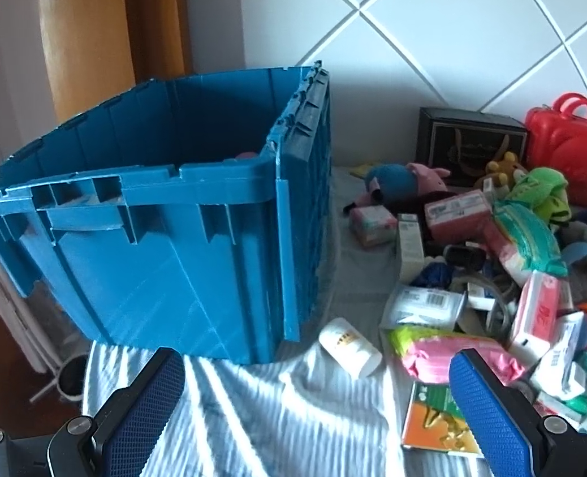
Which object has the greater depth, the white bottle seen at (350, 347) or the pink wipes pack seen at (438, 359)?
the white bottle
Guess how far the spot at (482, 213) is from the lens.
21.1 inches
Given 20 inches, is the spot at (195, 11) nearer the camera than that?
no
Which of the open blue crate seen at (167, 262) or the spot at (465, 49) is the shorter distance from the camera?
the open blue crate seen at (167, 262)
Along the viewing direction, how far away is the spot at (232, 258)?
12.4 inches
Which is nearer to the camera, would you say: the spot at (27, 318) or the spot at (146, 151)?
the spot at (146, 151)
